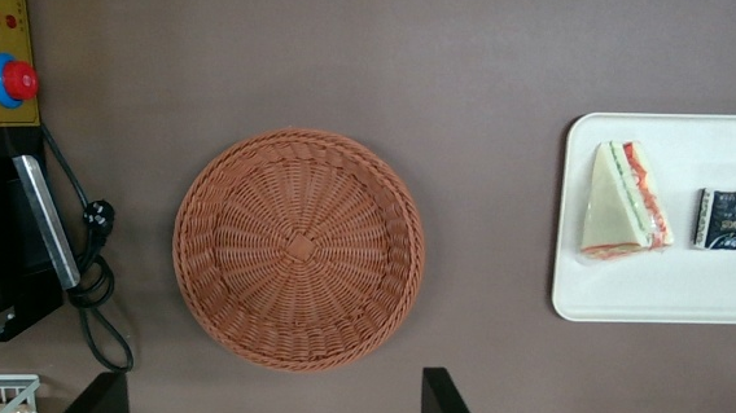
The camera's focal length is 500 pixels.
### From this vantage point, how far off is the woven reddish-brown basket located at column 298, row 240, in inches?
24.4 in.

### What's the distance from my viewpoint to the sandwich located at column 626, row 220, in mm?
551 mm.

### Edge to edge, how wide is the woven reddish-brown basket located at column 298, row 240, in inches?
11.3 in.

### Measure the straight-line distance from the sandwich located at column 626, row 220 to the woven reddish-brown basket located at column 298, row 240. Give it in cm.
37.4 cm.

